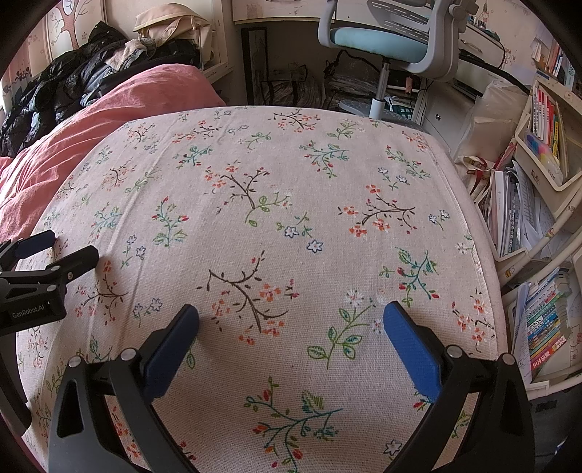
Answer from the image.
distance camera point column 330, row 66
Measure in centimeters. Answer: 94.4 cm from the camera.
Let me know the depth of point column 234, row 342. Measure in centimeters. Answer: 10.2 cm.
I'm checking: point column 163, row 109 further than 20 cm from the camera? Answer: Yes
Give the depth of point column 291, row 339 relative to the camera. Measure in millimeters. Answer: 102 mm from the camera.
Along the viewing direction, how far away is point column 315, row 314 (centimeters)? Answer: The depth is 11.0 cm.
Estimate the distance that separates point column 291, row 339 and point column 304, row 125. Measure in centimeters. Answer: Straight line: 20.6 cm.
